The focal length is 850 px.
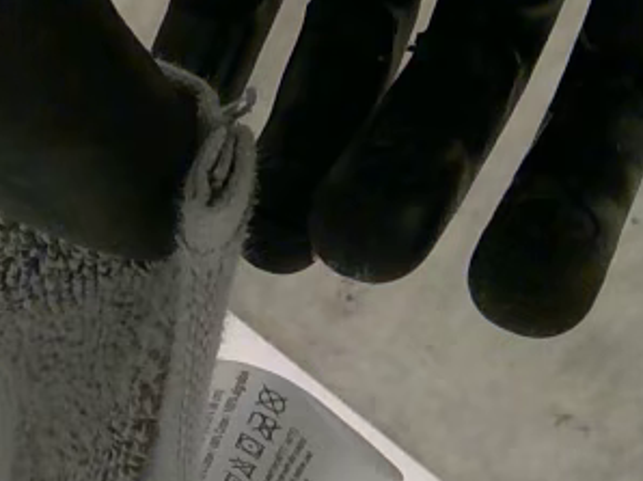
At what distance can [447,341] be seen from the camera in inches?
28.01

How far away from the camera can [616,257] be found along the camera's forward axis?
670 millimetres

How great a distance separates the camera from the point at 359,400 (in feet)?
2.42

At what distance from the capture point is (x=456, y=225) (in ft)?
2.31

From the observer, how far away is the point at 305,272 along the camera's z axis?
2.456 feet
